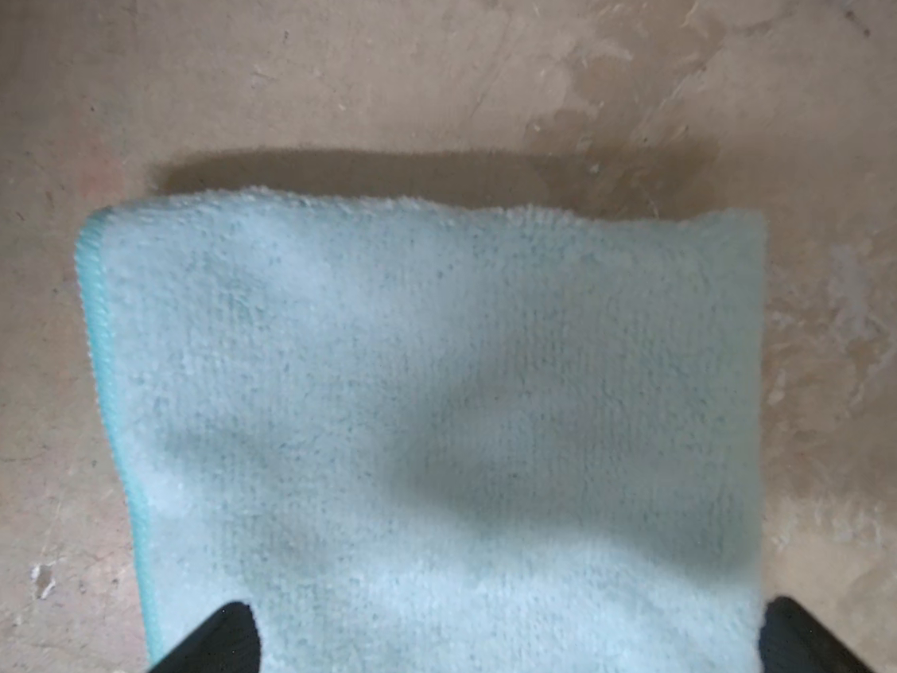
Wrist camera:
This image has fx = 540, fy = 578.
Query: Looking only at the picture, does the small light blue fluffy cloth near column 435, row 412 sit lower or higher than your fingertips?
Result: Higher
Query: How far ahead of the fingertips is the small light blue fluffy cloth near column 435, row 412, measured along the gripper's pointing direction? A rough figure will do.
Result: 40 mm
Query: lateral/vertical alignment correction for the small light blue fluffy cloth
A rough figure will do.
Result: Left by 17 mm, up by 16 mm
